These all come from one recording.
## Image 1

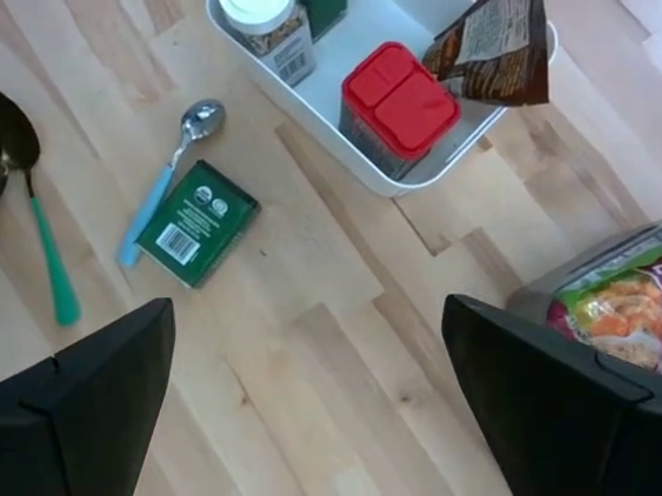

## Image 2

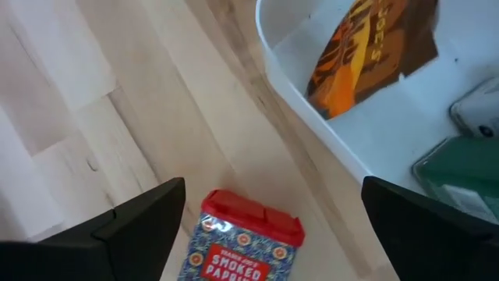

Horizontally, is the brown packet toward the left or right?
right
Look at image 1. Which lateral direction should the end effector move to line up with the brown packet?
right
